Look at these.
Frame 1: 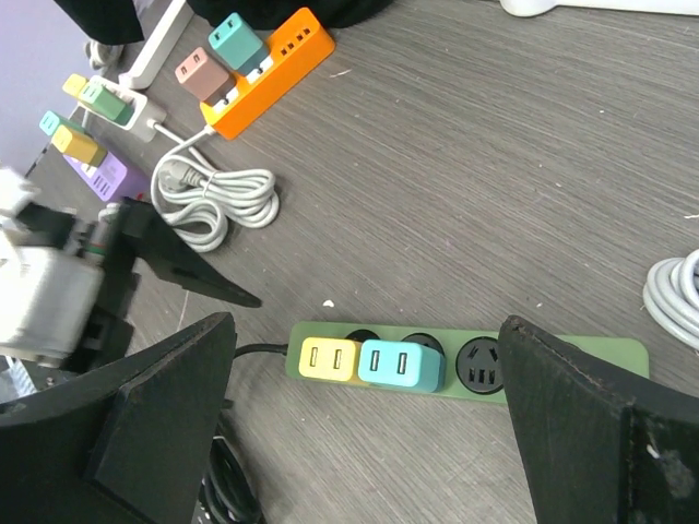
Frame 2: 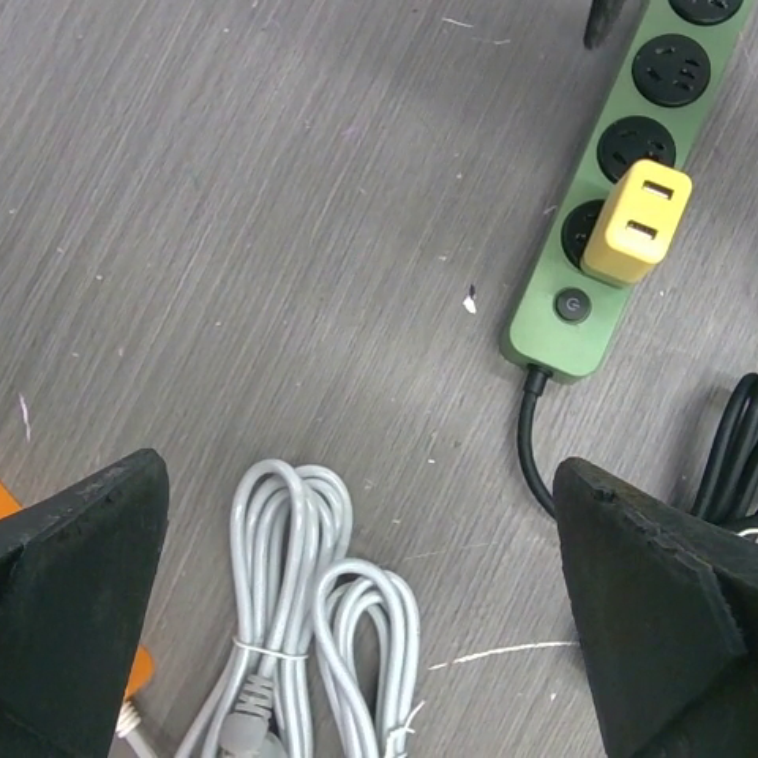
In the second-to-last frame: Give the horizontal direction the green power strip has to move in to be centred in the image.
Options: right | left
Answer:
left
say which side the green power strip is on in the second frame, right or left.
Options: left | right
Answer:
right
